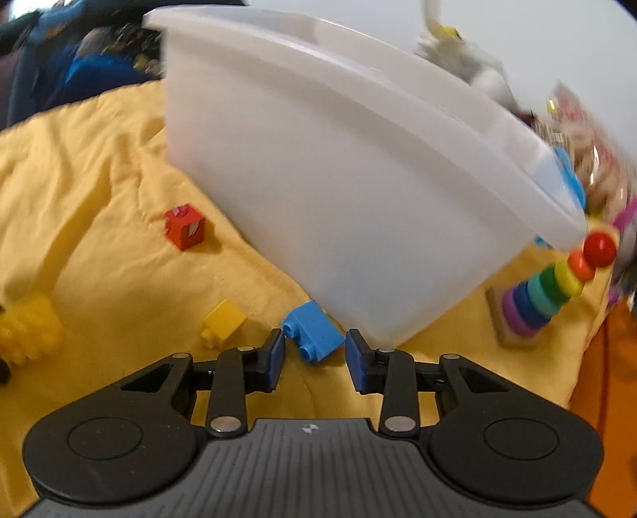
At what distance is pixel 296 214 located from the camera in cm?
14.4

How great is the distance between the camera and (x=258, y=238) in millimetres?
176

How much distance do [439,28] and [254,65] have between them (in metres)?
0.46

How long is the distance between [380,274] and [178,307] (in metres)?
0.10

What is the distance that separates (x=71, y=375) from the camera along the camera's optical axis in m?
0.10

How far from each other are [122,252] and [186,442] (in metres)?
0.15

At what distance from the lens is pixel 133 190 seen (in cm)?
18.2

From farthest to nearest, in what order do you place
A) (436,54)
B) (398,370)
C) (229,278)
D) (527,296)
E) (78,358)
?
(436,54) → (527,296) → (229,278) → (78,358) → (398,370)

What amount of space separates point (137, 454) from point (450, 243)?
0.358 ft

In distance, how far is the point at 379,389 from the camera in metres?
0.10

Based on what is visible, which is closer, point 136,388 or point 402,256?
point 136,388

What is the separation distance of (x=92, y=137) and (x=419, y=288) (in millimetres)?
300

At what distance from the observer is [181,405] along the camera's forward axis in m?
0.07

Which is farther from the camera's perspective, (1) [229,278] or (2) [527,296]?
(2) [527,296]

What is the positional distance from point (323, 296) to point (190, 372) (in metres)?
0.09

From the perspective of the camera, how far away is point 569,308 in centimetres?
22.0

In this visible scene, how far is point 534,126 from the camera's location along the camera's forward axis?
328mm

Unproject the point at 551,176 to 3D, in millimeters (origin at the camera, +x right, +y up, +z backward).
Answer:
(120, 47, -111)

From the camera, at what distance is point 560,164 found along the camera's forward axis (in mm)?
107

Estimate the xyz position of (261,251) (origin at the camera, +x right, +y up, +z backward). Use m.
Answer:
(-0.034, 0.010, -0.181)

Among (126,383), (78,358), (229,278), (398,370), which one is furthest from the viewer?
(229,278)

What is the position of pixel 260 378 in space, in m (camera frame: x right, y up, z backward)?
(-0.019, -0.038, -0.095)

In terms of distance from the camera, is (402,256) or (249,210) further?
(249,210)
